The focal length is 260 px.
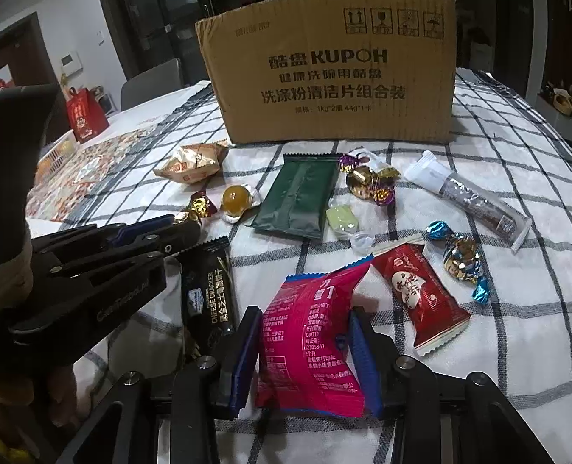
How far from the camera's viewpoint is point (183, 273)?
167 mm

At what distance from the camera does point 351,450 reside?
84 mm

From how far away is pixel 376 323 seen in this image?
12.6cm

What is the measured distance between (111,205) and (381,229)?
1.021ft

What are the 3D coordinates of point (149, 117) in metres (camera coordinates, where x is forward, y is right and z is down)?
(0.565, -0.357, -0.297)

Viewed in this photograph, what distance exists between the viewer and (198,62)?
1455 mm

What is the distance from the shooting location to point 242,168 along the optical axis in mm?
253

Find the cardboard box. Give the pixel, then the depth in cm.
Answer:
(335, 73), 19.6 cm

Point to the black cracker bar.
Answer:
[210,293]

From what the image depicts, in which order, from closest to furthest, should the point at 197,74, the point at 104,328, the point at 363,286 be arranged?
1. the point at 104,328
2. the point at 363,286
3. the point at 197,74

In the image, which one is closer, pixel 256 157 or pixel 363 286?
pixel 363 286

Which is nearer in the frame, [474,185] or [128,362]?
[128,362]

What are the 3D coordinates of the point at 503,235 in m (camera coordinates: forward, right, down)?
(0.134, 0.148, 0.001)

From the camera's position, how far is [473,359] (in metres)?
0.096

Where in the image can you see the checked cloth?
(556,310)

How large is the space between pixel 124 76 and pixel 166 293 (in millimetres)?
2189

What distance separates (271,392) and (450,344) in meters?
0.092

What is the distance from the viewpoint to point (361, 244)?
156 millimetres

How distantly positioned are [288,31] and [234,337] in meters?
0.226

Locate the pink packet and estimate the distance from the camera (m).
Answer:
(312, 334), 0.090 m

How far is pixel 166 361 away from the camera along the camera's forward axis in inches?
5.24
